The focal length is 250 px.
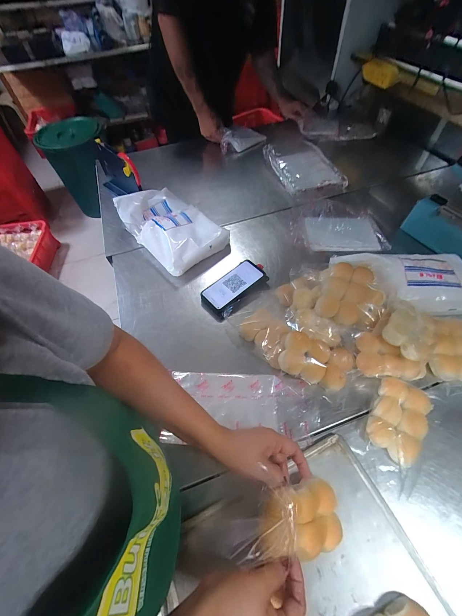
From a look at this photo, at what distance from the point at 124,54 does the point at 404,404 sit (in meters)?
2.176

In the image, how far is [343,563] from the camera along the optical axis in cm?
35.2

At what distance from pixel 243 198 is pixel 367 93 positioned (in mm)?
831

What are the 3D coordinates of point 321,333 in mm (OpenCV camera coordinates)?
(185, 53, 519)

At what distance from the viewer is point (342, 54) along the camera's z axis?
0.979 m

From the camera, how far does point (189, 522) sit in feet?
1.259

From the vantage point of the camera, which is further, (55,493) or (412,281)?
(412,281)

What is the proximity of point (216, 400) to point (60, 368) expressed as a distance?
333 millimetres

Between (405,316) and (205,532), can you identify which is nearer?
(205,532)

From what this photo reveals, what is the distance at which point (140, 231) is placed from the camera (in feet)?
2.286

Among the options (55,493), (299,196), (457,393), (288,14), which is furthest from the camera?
(288,14)

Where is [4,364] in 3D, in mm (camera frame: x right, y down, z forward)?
(-142, 35, 159)

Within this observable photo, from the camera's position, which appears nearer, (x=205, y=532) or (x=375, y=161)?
(x=205, y=532)

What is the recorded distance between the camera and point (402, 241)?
723 mm

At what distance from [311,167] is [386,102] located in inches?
20.50

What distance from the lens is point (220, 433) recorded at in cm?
34.4

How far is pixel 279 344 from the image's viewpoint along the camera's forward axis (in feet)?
1.684

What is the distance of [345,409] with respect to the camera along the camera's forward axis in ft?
1.535

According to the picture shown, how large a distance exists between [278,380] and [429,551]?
1.001 feet

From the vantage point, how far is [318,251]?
68.2cm

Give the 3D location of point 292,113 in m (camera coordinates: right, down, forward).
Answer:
(0.250, -0.793, 1.035)

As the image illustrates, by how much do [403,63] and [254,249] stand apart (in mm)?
782

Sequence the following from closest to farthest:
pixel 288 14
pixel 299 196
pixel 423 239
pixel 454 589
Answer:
pixel 454 589, pixel 423 239, pixel 299 196, pixel 288 14
